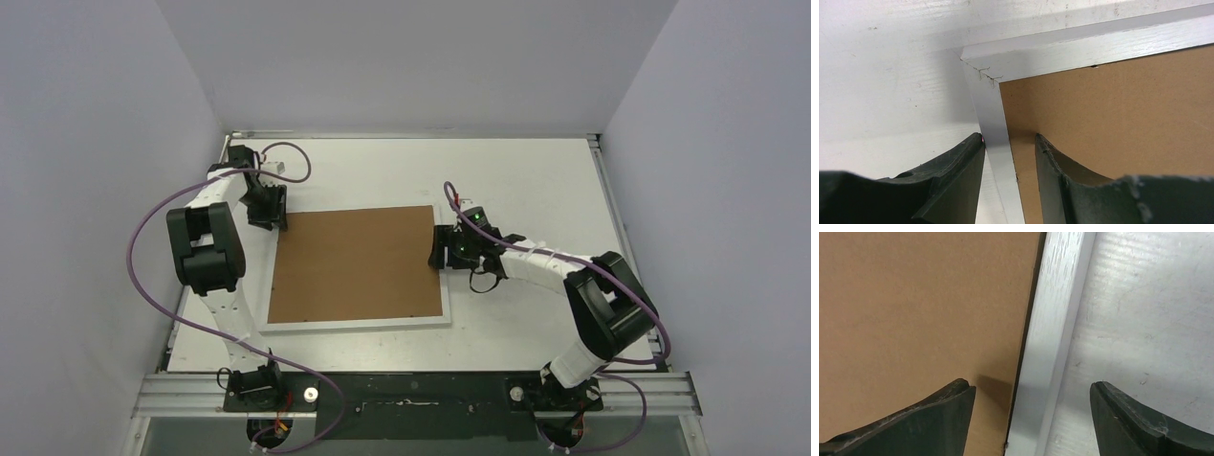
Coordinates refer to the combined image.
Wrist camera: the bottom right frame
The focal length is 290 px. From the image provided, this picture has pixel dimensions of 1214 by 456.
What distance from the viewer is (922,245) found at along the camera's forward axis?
17.0 cm

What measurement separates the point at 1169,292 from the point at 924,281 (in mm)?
136

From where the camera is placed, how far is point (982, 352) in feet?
0.562

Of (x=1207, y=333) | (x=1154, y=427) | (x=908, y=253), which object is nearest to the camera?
(x=1154, y=427)

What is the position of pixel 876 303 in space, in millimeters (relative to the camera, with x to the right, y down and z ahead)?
(-90, -26, 191)

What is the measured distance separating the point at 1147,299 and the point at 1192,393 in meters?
0.054

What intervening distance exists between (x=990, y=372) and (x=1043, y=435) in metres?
0.050

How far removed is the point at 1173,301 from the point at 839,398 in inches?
9.49

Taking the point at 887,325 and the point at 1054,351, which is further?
the point at 887,325

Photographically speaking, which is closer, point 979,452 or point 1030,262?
point 1030,262

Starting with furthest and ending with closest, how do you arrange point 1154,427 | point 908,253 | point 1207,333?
point 908,253 > point 1207,333 > point 1154,427

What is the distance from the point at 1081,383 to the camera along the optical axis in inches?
6.50

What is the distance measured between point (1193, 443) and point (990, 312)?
0.401 feet

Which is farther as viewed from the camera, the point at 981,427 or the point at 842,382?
the point at 842,382

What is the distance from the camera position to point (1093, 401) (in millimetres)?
139

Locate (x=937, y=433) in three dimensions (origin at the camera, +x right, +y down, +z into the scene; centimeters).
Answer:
(-2.6, 3.0, 9.6)

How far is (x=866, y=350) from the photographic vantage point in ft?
0.668

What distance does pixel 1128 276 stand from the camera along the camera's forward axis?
14.4cm

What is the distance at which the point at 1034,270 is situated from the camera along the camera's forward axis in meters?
0.147

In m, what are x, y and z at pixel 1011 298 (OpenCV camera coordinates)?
(-0.003, -0.025, 0.158)

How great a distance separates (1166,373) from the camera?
14.5 cm

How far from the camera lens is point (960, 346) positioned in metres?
0.177

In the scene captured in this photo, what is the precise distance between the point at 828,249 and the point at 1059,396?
0.179 m
